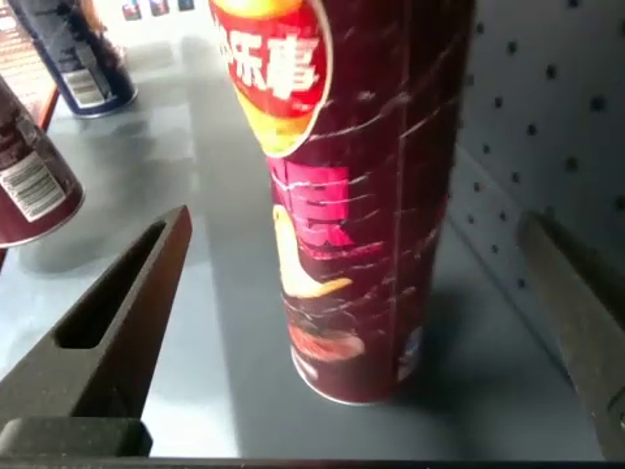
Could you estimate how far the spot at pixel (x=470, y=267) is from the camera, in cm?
about 24.5 centimeters
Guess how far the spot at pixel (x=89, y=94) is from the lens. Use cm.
about 41.0 centimeters
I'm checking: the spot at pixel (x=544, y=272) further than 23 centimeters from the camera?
no
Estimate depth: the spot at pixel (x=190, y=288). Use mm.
about 253 millimeters
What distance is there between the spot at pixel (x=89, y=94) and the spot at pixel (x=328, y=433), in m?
about 0.381 meters
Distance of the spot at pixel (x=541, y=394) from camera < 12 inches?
yes
